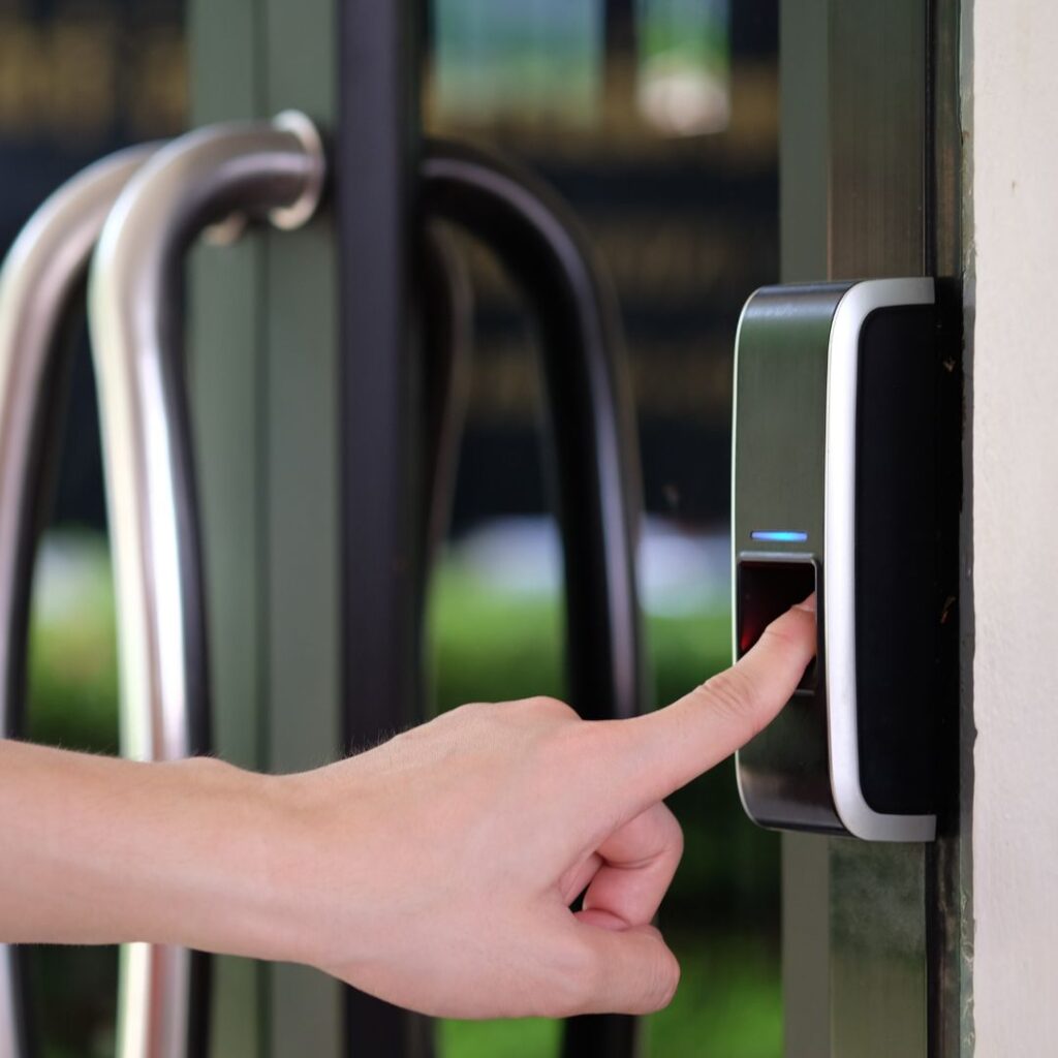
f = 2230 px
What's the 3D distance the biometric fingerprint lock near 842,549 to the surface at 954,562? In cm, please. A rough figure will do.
4
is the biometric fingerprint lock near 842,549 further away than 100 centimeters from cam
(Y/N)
N
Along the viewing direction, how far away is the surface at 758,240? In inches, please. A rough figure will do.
33
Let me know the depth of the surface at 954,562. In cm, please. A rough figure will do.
63
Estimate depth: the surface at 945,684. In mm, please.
635
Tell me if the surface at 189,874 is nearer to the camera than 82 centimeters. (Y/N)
Y
